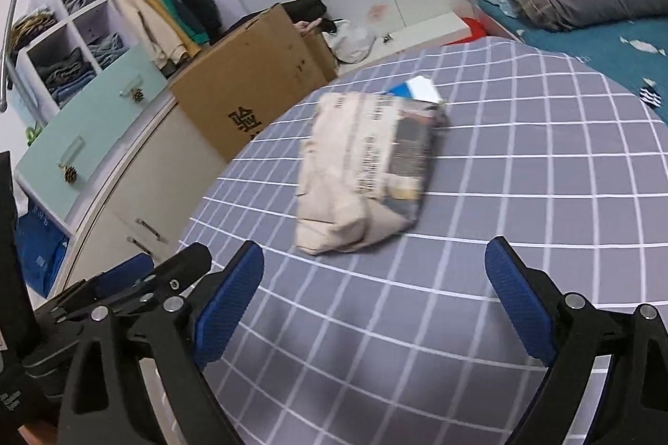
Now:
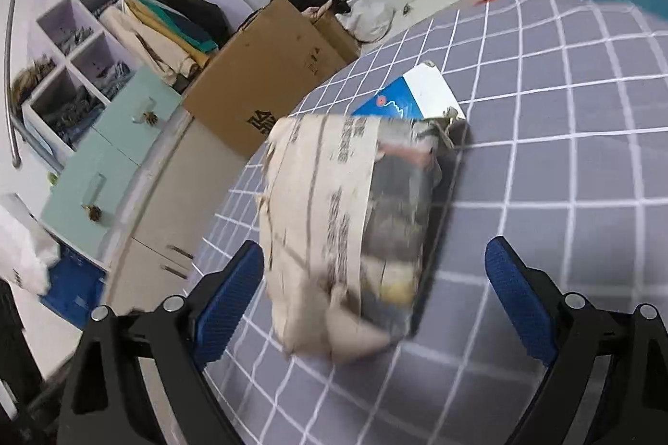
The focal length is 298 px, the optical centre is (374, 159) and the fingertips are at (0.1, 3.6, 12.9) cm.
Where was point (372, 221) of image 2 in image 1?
[393, 154]
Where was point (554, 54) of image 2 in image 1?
[509, 81]
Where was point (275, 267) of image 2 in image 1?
[313, 191]
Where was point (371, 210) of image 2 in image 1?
[393, 148]
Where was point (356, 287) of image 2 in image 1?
[381, 192]
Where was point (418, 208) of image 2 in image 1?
[423, 147]
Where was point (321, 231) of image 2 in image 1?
[357, 159]
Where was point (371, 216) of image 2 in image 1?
[392, 151]
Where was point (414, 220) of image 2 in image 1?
[418, 155]
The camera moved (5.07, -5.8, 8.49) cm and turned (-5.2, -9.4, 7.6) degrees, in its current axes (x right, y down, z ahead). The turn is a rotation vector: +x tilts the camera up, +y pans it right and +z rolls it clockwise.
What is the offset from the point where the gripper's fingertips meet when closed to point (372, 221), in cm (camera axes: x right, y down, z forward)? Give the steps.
Match in image 1: (393, 154)
Lens distortion: small
Without the rotation = (393, 154) rotated by (5.2, 9.4, -7.6) degrees = (441, 121)
Disparity in y = 121 - 221 = -100 px
Pixels from centre = 121 - 159 = -38 px
Depth = (focal length * move down - pixels from centre * move ahead) / disparity = (298 * (-5.8) - (-38) * 8.49) / (-100) = (-1728.4 - (-322.62)) / (-100) = -1405.78 / (-100) = 14.1 cm
Right of the camera = (x - centre x) * depth / focal length = (372 - 374) * 14.1 / 298 = -0.1 cm
Down from the camera = (y - centre y) * depth / focal length = (221 - 159) * 14.1 / 298 = 2.9 cm
From the fingertips = (right, down, depth) - fingertips = (-0.1, 2.9, 14.1) - (0.1, 3.6, 12.9) = (-0.2, -0.7, 1.2) cm
Between the fingers? maybe
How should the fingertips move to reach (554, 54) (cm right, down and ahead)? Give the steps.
Match in image 1: (509, 81)
Lens distortion: too large to triangulate
Depth by eye: about 16.4 cm
Right of the camera: about 12.1 cm
Down from the camera: about -7.1 cm
From the fingertips = (right, down, depth) - fingertips = (12.1, -7.1, 16.4) - (0.1, 3.6, 12.9) = (12.0, -10.7, 3.5) cm
Between the fingers? no
